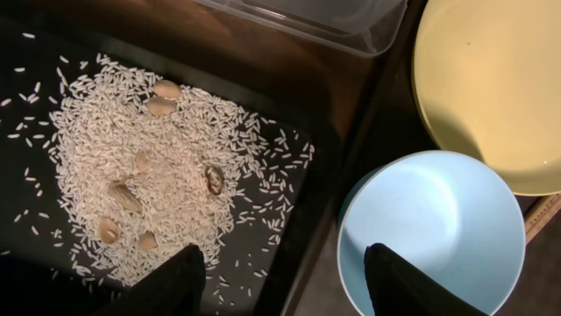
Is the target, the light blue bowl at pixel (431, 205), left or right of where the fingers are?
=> Right.
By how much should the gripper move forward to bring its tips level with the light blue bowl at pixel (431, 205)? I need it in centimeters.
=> 10.9 cm.
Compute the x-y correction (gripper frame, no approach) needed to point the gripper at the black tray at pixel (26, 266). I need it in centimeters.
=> 18.3 cm left, 8.6 cm down.
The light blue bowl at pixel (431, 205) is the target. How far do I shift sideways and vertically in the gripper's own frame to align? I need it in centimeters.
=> 11.5 cm right, 5.6 cm down.
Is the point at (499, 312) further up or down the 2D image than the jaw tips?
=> Down.
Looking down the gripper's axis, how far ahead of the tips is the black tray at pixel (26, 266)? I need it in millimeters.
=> 76 mm.
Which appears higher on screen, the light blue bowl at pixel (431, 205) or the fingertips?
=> The light blue bowl at pixel (431, 205).
